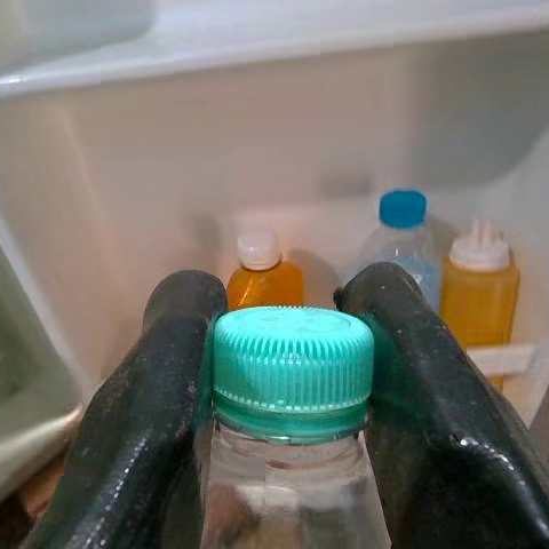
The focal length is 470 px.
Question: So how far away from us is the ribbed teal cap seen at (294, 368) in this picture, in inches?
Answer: Maybe 3 inches.

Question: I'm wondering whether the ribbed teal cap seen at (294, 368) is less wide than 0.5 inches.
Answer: nope

